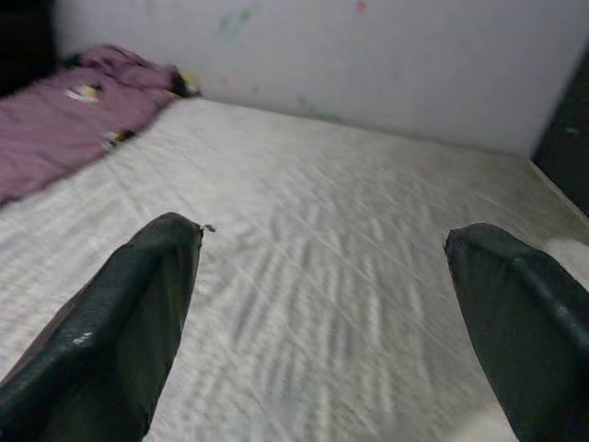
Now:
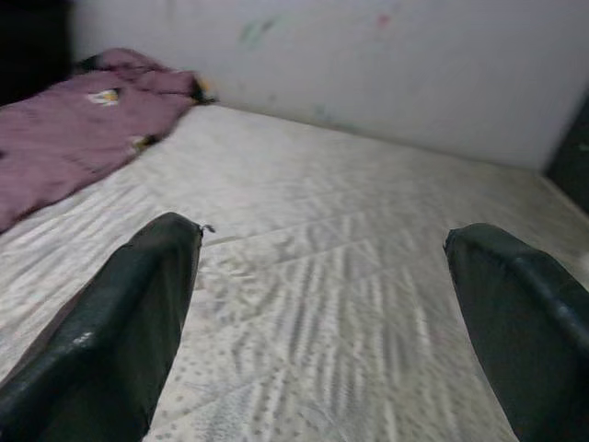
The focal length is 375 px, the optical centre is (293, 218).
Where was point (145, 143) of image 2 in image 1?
[122, 138]
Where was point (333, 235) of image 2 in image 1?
[299, 225]
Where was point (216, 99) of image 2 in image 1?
[198, 93]
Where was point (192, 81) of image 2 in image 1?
[174, 75]
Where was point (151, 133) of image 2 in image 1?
[128, 128]
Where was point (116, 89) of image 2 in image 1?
[96, 86]
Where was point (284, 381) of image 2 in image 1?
[225, 369]
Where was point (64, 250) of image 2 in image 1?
[26, 245]
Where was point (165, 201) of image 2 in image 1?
[134, 195]
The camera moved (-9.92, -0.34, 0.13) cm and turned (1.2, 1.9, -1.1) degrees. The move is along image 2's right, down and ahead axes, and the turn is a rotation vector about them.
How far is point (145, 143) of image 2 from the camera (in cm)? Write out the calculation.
Same point in image 1: (122, 138)
Lens distortion: small
Without the rotation = (122, 138) rotated by (-1.2, -1.9, 1.1) degrees = (109, 142)
Disparity in x = 109 - 145 = -36 px
Pixels from centre = 109 - 293 = -184 px
Depth = (focal length * move right - pixels from centre * move ahead) / disparity = (375 * (-9.92) - (-184) * 0.13) / (-36) = (-3720 - (-23.92)) / (-36) = -3696.08 / (-36) = 102.7 cm
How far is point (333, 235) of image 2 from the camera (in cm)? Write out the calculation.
Same point in image 1: (299, 225)
Lens distortion: small
Without the rotation = (299, 225) rotated by (-1.2, -1.9, 1.1) degrees = (286, 233)
Disparity in x = 286 - 333 = -47 px
Pixels from centre = 286 - 293 = -7 px
Depth = (focal length * move right - pixels from centre * move ahead) / disparity = (375 * (-9.92) - (-7) * 0.13) / (-47) = (-3720 - (-0.91)) / (-47) = -3719.09 / (-47) = 79.1 cm
